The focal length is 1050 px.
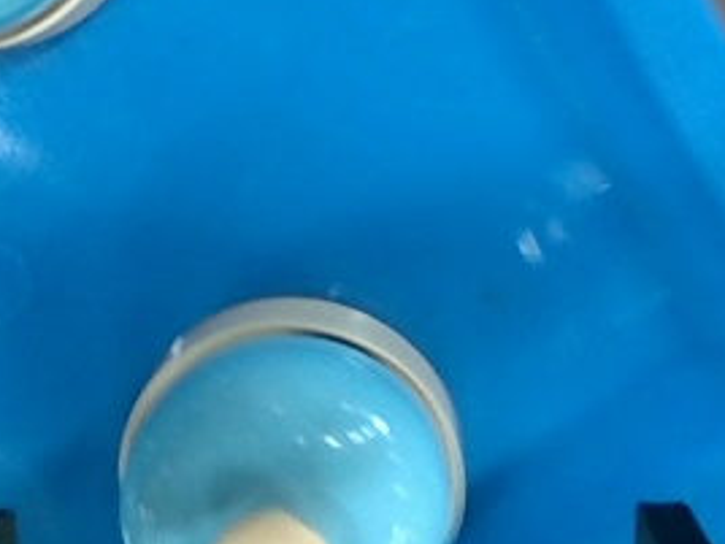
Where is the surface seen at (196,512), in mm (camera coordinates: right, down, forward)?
(-27, 38, 174)

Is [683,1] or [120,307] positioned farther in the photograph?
[120,307]

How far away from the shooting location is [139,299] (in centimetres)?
20.5

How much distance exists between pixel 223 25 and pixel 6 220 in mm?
56

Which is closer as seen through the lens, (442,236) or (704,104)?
(704,104)

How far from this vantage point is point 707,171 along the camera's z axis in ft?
0.54

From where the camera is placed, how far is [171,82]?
0.633 feet

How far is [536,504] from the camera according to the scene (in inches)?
8.36

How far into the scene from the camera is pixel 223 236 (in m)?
0.20

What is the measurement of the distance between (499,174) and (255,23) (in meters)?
0.05

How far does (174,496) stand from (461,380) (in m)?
0.06

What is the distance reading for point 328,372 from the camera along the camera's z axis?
17.9cm

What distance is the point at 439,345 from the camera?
0.20 meters

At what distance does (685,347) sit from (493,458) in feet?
0.14

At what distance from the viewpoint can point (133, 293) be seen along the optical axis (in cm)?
20.5

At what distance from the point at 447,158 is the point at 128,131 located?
0.197 feet

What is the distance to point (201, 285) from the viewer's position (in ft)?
0.67

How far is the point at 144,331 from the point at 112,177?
0.03 meters

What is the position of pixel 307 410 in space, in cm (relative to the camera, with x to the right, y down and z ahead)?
(-0.9, 2.2, 17.5)

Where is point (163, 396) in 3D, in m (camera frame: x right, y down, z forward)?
(-0.034, 0.021, 0.185)
